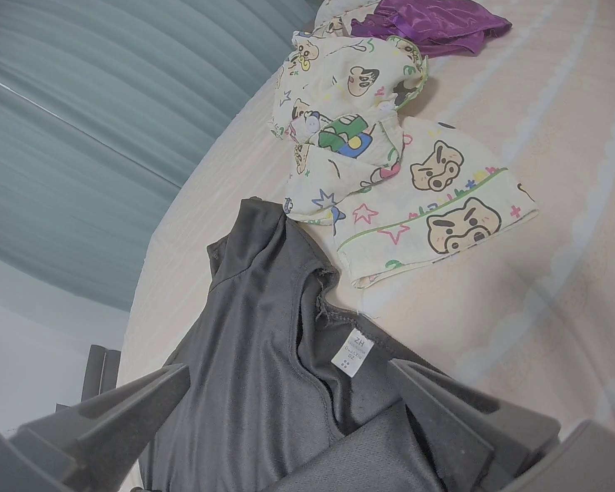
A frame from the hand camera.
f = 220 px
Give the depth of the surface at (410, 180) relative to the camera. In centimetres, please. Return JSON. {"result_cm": 18.0}
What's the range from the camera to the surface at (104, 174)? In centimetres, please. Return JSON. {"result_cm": 110.0}
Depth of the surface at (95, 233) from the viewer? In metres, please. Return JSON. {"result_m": 1.303}
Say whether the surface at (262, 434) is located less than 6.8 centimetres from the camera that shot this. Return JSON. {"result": false}
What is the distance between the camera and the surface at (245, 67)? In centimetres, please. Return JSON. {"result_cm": 110.1}
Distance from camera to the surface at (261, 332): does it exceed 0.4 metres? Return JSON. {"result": false}
